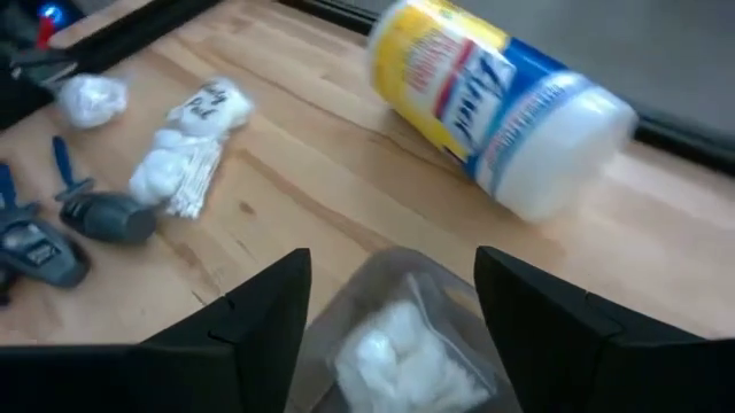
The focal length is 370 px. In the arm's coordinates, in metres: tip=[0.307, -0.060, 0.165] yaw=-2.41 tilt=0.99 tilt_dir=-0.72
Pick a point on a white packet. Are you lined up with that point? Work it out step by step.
White packet: pixel (404, 352)
Where the gripper would land if it went straight down: (422, 370)
Error right in the image ≈ -0.010 m
Error up in the image ≈ 0.009 m
Image right, in the arm's axes = (cos(yaw), sin(yaw)) = (cos(-2.41), sin(-2.41)) = (-0.744, -0.668)
Image up, in the arm's axes = (-sin(yaw), cos(yaw)) = (0.668, -0.744)
Move = error right × image right + error up × image up = -0.010 × (-0.744, -0.668) + 0.009 × (0.668, -0.744) = (0.013, 0.000) m
Target = tip + move = (0.307, -0.060) + (0.013, 0.000) = (0.320, -0.060) m
Length of the move = √(0.013² + 0.000²) = 0.013 m
Lined up (within 0.02 m)? 0.013 < 0.02, so yes
